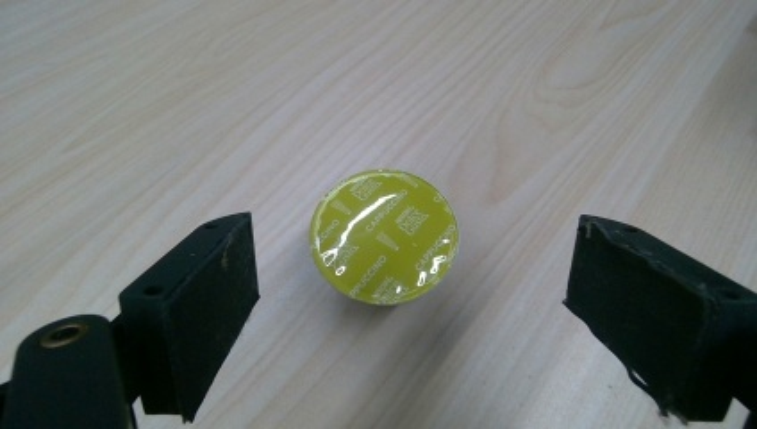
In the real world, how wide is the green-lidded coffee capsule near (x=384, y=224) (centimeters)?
Roughly 5.2 cm.

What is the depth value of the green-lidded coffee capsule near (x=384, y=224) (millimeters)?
Roughly 139 mm.

